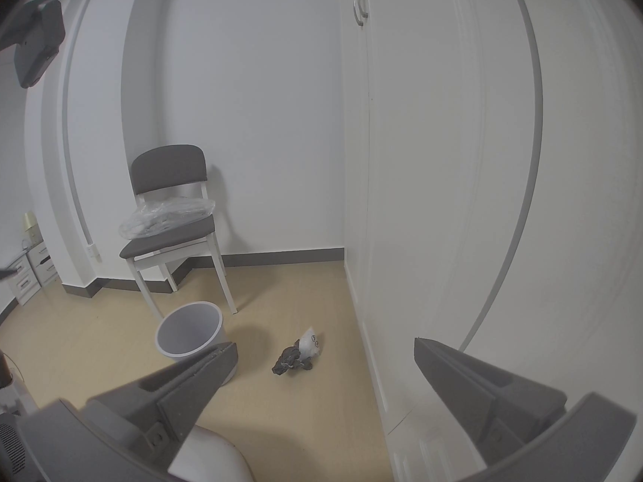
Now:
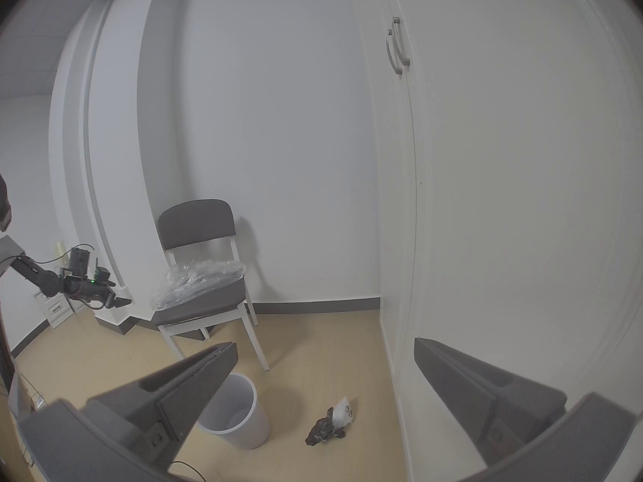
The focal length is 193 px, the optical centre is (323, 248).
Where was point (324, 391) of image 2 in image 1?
[291, 327]
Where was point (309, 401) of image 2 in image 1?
[277, 337]
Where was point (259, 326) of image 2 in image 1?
[228, 276]
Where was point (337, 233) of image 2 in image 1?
[305, 181]
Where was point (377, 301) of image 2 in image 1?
[341, 251]
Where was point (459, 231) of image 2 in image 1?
[394, 113]
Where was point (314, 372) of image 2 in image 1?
[281, 312]
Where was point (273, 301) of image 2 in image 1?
[241, 251]
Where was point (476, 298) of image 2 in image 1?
[409, 151]
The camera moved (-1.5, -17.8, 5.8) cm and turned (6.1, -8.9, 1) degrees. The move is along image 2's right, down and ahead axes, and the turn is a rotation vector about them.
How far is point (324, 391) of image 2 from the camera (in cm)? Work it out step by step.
Same point in image 1: (291, 327)
Lens distortion: too large to triangulate
Depth ~ 70.8 cm
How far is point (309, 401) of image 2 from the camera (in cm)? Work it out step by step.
Same point in image 1: (277, 337)
Lens distortion: too large to triangulate
Depth ~ 66.6 cm
